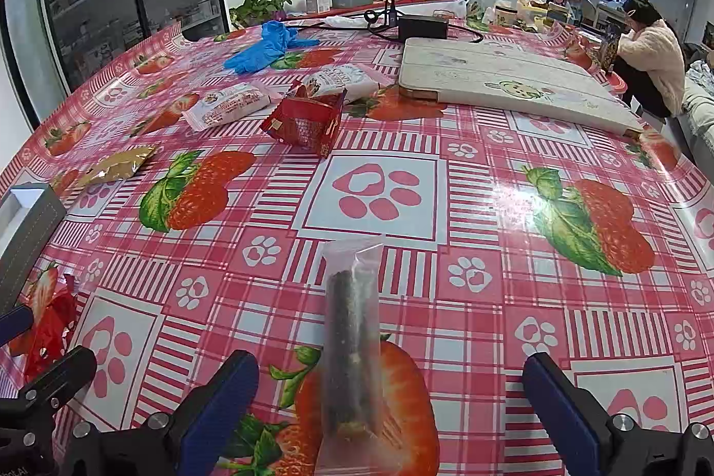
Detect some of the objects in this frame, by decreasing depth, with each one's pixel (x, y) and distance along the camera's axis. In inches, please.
- black power adapter: [409, 26], 13.2 in
- blue glove: [276, 39], 13.0 in
- white wooden board: [458, 72], 10.1 in
- white snack packet: [359, 82], 8.6 in
- white snack packet: [232, 103], 8.5 in
- red snack wrapper: [313, 125], 7.1 in

